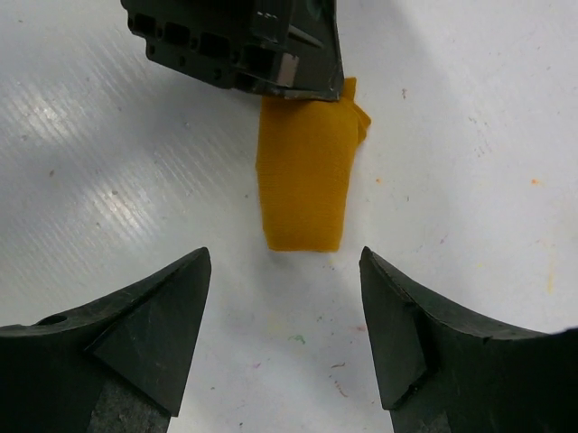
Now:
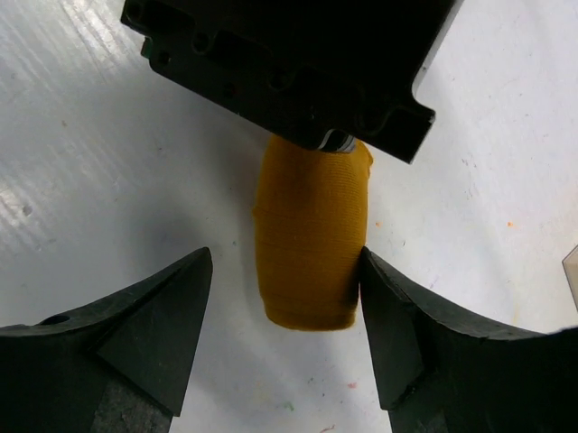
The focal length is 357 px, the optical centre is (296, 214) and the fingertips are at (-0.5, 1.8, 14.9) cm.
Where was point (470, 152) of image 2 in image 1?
[478, 110]
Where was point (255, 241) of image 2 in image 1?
[258, 189]
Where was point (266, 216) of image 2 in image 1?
[263, 166]
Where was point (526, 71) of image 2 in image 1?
[544, 23]
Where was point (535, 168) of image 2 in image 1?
[564, 122]
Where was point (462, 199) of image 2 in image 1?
[472, 157]
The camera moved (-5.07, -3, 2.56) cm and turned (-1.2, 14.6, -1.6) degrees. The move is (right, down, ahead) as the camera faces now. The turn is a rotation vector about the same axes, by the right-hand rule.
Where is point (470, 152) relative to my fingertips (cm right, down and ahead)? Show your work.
Same point in image 1: (478, 110)
Lens distortion: small
Without the rotation = (478, 110) rotated by (1.2, -14.6, 1.6) degrees = (378, 115)
Parallax in x = 378 - 470 = -92 px
Pixels from centre = 378 - 296 = 82 px
Depth = (focal length * move right - pixels from centre * move ahead) / parallax = (357 * (-5.07) - 82 * 2.56) / (-92) = (-1809.99 - 209.92) / (-92) = -2019.91 / (-92) = 22.0 cm
Right of the camera = (x - centre x) * depth / focal length = (470 - 296) * 22.0 / 357 = 10.7 cm
Down from the camera = (y - centre y) * depth / focal length = (152 - 214) * 22.0 / 357 = -3.8 cm
Offset = (right, down, depth) - fingertips = (10.7, -3.8, 22.0) - (-0.5, 1.8, 14.9) = (11.2, -5.6, 7.1) cm
If I closed now, would that point be between the fingertips? no
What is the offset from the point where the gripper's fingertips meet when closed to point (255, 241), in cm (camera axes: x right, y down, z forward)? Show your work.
Same point in image 1: (258, 189)
Lens distortion: small
Without the rotation = (258, 189) rotated by (1.2, -14.6, 1.6) degrees = (162, 177)
Parallax in x = 162 - 255 = -93 px
Pixels from centre = 162 - 296 = -134 px
Depth = (focal length * move right - pixels from centre * move ahead) / parallax = (357 * (-5.07) - (-134) * 2.56) / (-93) = (-1809.99 - (-343.04)) / (-93) = -1466.95 / (-93) = 15.8 cm
Right of the camera = (x - centre x) * depth / focal length = (255 - 296) * 15.8 / 357 = -1.8 cm
Down from the camera = (y - centre y) * depth / focal length = (241 - 214) * 15.8 / 357 = 1.2 cm
Offset = (right, down, depth) - fingertips = (-1.8, 1.2, 15.8) - (-0.5, 1.8, 14.9) = (-1.3, -0.6, 0.9) cm
If I closed now, would that point be between the fingertips? maybe
